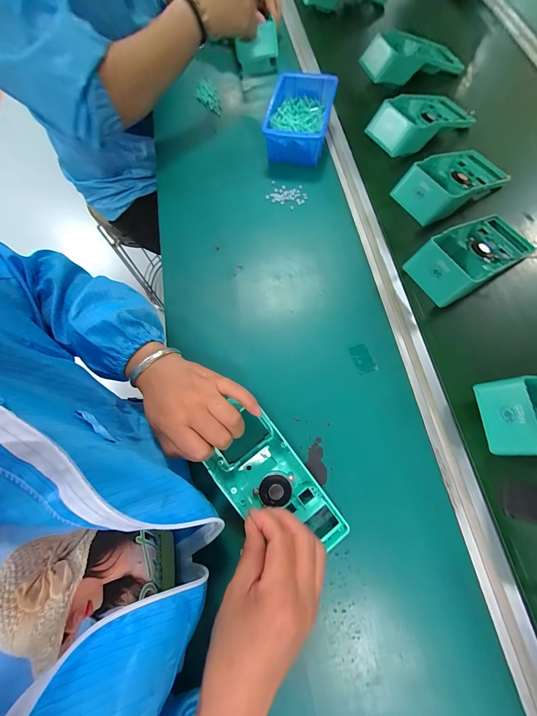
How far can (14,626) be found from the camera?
0.16 metres

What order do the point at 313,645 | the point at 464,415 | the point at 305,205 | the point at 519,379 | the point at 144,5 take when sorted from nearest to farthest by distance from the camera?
the point at 313,645 → the point at 519,379 → the point at 464,415 → the point at 305,205 → the point at 144,5

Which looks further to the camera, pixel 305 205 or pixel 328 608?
pixel 305 205

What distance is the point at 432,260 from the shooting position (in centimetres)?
35.8

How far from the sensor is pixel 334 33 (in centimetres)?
67.1

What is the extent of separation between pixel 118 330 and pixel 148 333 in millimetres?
30

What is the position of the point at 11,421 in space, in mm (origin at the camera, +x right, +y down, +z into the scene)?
(-154, 38, 168)

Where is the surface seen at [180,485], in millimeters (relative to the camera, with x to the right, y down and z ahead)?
(-75, 109, 238)

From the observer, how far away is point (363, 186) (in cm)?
45.6

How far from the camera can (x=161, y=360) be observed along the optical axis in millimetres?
304

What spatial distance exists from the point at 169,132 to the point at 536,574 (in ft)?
2.77

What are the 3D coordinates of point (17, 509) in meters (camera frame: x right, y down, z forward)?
(-0.146, 0.088, 0.162)

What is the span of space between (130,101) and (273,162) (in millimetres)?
249

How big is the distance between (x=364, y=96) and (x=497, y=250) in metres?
0.41

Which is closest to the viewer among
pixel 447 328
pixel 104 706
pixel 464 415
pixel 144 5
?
pixel 104 706

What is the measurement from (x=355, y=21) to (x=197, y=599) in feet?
3.64

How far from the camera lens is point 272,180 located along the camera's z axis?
465mm

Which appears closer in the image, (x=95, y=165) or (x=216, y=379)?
(x=216, y=379)

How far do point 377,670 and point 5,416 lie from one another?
0.38m

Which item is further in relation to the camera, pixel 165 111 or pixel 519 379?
pixel 165 111

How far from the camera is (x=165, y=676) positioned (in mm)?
183

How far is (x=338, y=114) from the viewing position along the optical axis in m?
0.53

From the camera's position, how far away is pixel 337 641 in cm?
27.0
